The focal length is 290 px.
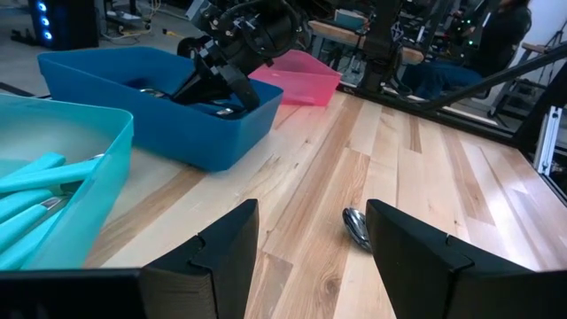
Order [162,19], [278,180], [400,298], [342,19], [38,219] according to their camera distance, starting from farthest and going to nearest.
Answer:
1. [162,19]
2. [342,19]
3. [278,180]
4. [38,219]
5. [400,298]

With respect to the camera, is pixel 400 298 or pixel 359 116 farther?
pixel 359 116

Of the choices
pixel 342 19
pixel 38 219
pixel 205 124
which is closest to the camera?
pixel 38 219

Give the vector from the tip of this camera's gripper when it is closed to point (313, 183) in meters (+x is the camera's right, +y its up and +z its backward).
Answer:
(0.023, -0.008, -0.249)

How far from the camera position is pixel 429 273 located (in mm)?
67

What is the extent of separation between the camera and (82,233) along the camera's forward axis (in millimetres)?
192

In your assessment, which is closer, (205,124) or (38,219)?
(38,219)

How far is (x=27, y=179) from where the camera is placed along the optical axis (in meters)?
0.224

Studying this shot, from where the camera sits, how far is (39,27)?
258.3 centimetres

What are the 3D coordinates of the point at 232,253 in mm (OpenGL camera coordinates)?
(-13, -22, -70)

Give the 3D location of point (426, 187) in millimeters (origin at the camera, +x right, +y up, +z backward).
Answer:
(201, -36, -411)

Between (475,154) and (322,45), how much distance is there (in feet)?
5.855

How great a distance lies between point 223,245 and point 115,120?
0.260m

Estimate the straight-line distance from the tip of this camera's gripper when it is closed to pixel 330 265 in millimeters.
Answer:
168

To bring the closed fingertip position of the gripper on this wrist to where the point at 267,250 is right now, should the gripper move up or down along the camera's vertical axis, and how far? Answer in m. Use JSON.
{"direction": "down", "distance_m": 0.060}

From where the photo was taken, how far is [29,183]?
22.5 cm

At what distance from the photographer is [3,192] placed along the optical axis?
0.218 m

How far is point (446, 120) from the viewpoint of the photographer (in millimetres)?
669

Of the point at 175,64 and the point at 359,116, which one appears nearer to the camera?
the point at 175,64

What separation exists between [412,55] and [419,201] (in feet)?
5.711

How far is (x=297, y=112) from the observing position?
0.540 m

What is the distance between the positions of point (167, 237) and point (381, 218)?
0.207m

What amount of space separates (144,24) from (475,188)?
428.0cm

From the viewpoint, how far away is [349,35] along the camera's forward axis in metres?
1.847

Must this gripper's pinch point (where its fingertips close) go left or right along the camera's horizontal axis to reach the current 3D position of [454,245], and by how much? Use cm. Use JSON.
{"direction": "right", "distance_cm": 3.1}

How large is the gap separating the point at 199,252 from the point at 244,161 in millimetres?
303

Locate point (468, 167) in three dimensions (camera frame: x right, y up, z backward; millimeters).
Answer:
(318, -10, -498)
